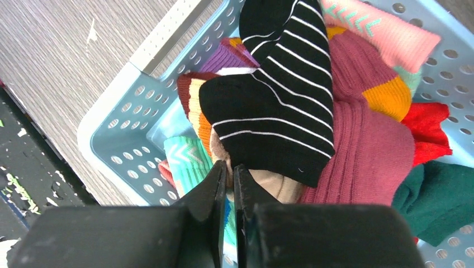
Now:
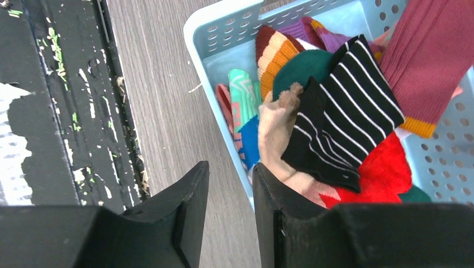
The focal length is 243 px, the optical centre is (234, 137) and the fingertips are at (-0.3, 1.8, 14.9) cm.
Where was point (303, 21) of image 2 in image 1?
[223, 44]
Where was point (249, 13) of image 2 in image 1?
[139, 88]
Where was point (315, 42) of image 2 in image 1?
[247, 58]
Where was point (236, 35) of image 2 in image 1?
[155, 103]
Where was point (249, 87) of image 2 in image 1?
[188, 152]
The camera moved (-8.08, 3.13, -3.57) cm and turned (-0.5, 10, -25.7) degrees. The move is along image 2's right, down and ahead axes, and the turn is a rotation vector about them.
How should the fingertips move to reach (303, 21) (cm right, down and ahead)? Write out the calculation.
Same point in image 1: (223, 44)
Lens distortion: small
With the camera's turn undone = (223, 44) rotated by (0.5, -10, 25.7) degrees = (224, 36)
Shift in x = 224 - 303 = -79 px
Pixels from centre = 224 - 234 = -10 px
Depth = (focal length * move right - pixels from centre * move ahead) / shift = (243 * (-8.08) - (-10) * (-3.57)) / (-79) = (-1963.44 - 35.7) / (-79) = -1999.14 / (-79) = 25.3 cm
Right of the camera ~ 7.3 cm
Down from the camera ~ -12.2 cm
From the fingertips = (right, down, depth) - fingertips = (7.3, -12.2, 25.3) - (-0.3, 1.8, 14.9) = (7.6, -14.0, 10.4) cm
Between the fingers? no
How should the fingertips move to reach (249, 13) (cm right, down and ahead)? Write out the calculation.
Same point in image 1: (139, 88)
Lens distortion: small
With the camera's turn undone = (139, 88) rotated by (0.5, -10, 25.7) degrees = (122, 33)
Shift in x = 122 - 249 = -127 px
Pixels from centre = 122 - 234 = -112 px
Depth = (focal length * move right - pixels from centre * move ahead) / shift = (243 * (-8.08) - (-112) * (-3.57)) / (-127) = (-1963.44 - 399.84) / (-127) = -2363.28 / (-127) = 18.6 cm
Right of the camera = (x - centre x) * depth / focal length = (249 - 234) * 18.6 / 243 = 1.1 cm
Down from the camera = (y - centre y) * depth / focal length = (13 - 137) * 18.6 / 243 = -9.5 cm
From the fingertips = (right, down, depth) - fingertips = (1.1, -9.5, 18.6) - (-0.3, 1.8, 14.9) = (1.4, -11.3, 3.7) cm
Between the fingers? no
